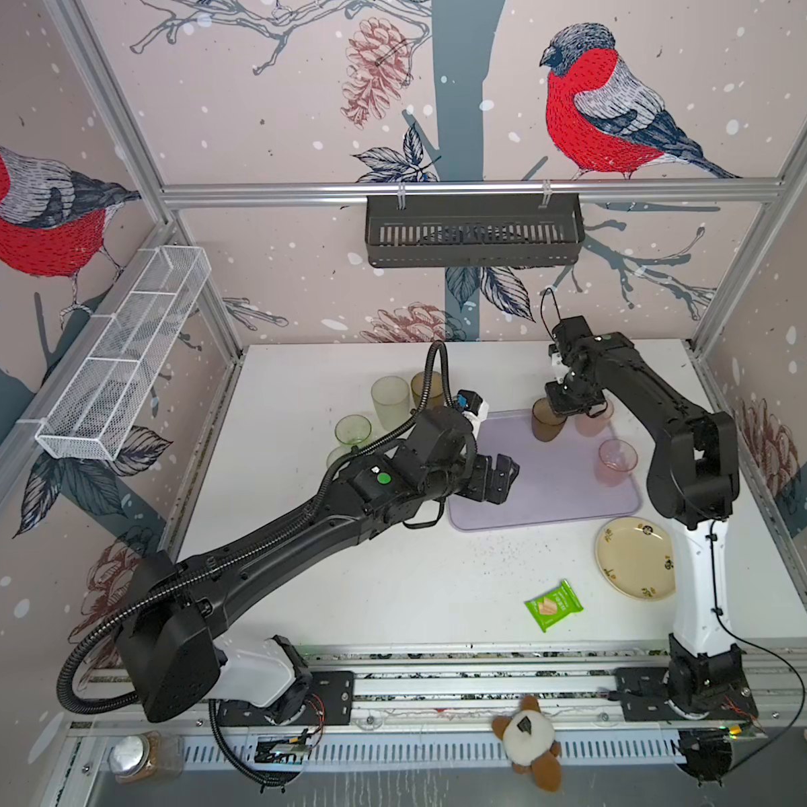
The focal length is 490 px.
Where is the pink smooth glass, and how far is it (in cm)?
(610, 469), 92.2 cm
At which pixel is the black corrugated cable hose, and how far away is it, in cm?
(413, 418), 58.6 cm
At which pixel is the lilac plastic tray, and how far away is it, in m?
(557, 479), 0.985 m
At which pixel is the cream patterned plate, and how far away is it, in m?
(634, 555), 0.873 m
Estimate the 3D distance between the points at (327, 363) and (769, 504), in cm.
102.6
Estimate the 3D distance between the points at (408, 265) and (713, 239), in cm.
66.0
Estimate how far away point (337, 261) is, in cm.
109.1
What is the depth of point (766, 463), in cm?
102.2
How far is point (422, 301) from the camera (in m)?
1.184
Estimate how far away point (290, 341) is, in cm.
125.0
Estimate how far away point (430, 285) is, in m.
1.144
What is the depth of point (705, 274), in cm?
110.9
